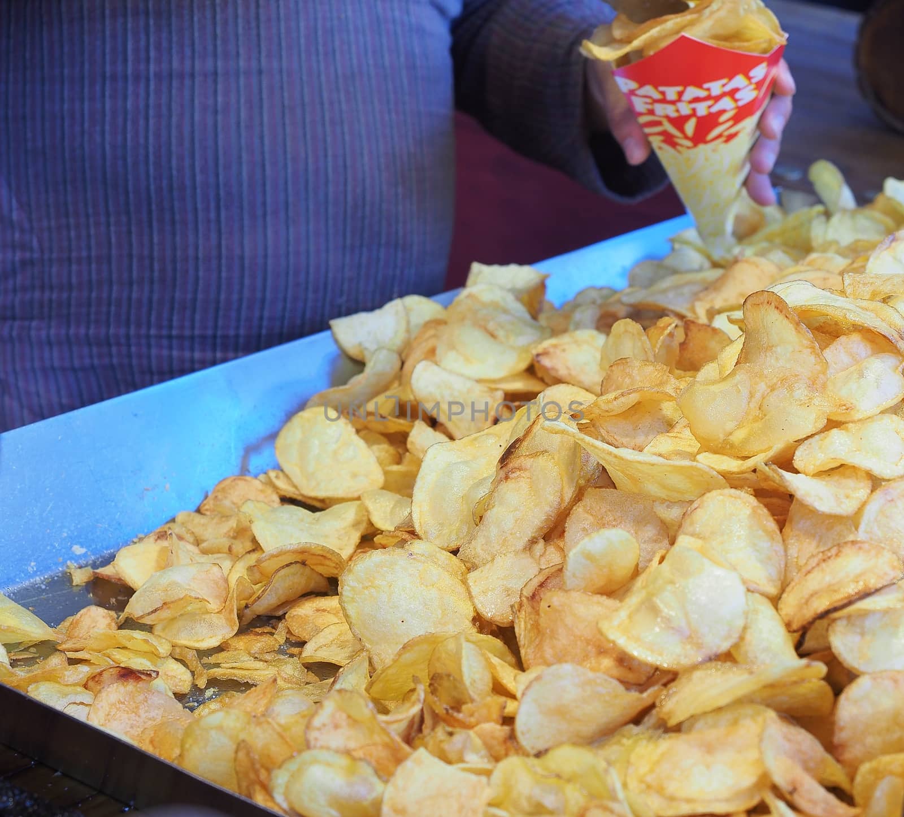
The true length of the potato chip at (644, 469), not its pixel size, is 6 cm.
